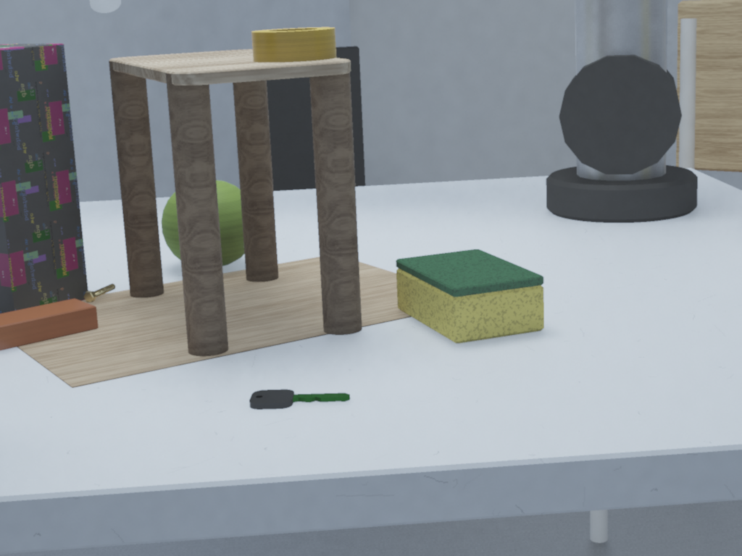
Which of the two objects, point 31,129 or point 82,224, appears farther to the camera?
point 82,224

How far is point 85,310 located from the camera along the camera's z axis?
2.832 feet

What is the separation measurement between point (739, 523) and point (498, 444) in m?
1.61

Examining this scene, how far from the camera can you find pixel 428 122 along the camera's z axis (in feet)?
15.96

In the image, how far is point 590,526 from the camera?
2067 mm

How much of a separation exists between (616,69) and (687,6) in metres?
1.14

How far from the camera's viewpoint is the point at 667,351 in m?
0.77

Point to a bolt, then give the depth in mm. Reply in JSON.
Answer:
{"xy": [98, 292], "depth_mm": 955}

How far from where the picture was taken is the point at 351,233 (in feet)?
2.68

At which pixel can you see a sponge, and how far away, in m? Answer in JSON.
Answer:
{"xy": [470, 295], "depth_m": 0.794}

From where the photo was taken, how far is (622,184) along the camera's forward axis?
115.3 cm

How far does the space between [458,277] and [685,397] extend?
0.19m

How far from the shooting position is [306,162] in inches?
154.21

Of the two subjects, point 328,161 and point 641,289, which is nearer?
point 328,161

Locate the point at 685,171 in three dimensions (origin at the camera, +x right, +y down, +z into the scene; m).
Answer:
(0.301, -0.102, 1.209)

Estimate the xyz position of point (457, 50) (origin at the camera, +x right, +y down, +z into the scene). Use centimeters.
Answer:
(32.3, -85.1, 472.4)

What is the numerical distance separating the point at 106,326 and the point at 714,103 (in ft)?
5.14

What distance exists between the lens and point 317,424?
66.8 centimetres

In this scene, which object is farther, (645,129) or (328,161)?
(645,129)
